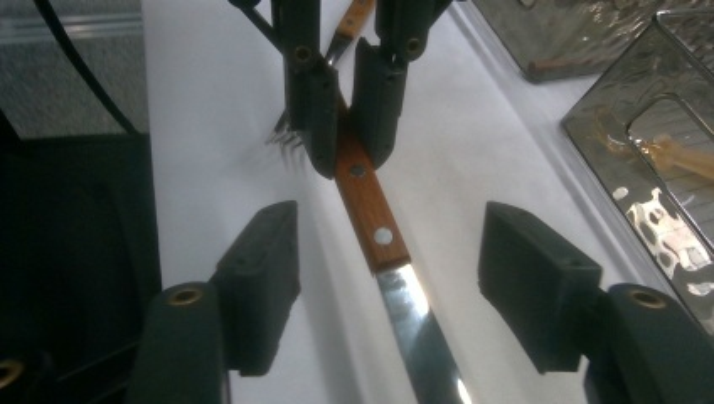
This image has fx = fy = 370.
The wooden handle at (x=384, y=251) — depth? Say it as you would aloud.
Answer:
Twelve centimetres
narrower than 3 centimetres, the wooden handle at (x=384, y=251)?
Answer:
Yes
